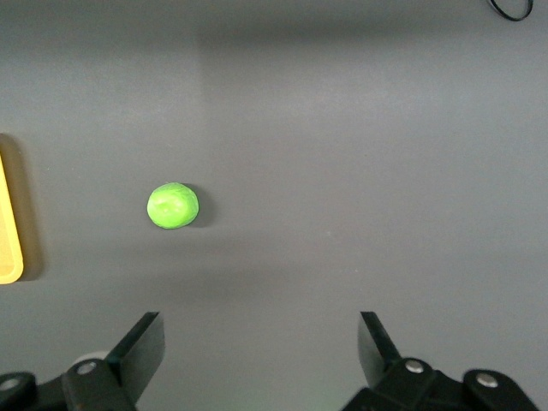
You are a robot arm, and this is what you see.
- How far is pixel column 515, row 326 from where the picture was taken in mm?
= 612
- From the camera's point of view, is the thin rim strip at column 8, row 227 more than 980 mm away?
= No.
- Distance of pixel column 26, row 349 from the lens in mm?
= 637
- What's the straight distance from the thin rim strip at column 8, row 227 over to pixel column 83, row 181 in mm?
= 145
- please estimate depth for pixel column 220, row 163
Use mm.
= 559
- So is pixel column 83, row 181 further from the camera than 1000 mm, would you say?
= No.
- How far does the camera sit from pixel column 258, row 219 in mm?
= 578
